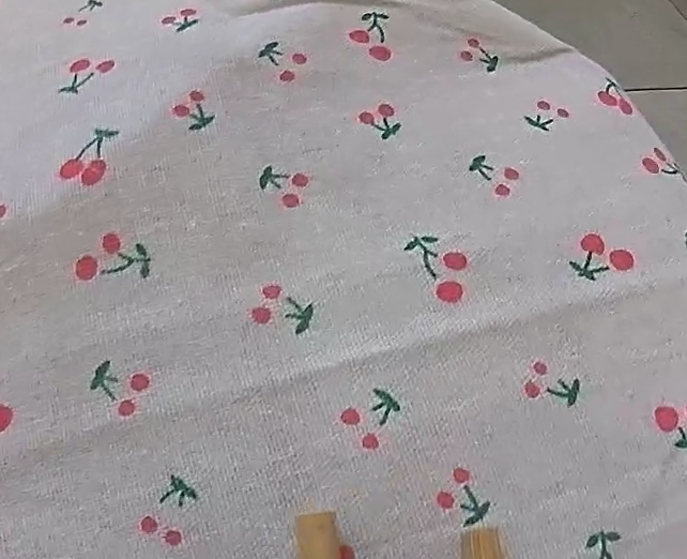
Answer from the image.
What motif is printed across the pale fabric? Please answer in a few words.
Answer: Pinkish-red cherries with green stems and leaves
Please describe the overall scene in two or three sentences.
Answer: A pale cloth printed with pinkish-red cherries and green leaves fills most of the view, with some gentle creases across it. A grey surface with dark lines is visible beyond the cloth at the upper right. Two light-brown, wood-coloured tips protrude into view at the bottom edge.
I need to know: is the surface at <220, 477> nearer the camera than the surface at <285, 154> is?
Answer: Yes.
What depth does the camera see the cherry-print tablecloth at <223, 216> at?
Answer: ~6.0in.
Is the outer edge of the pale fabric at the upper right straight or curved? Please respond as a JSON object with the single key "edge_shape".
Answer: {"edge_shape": "curved"}
